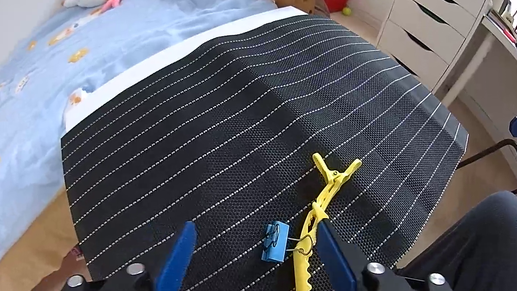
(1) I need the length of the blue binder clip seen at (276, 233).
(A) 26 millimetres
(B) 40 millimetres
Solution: A
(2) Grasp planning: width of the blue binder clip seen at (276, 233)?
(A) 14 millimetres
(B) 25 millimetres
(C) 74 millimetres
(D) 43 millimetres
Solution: A
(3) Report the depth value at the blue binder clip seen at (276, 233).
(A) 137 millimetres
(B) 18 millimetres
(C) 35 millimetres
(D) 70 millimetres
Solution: A
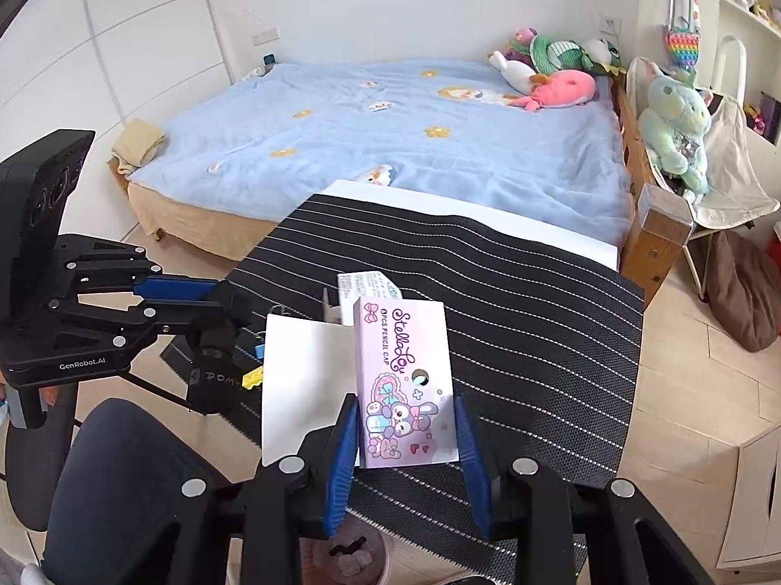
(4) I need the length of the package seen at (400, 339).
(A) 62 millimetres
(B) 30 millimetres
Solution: A
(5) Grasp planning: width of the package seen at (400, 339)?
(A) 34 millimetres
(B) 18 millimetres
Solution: A
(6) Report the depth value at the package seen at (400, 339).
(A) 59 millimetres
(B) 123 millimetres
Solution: B
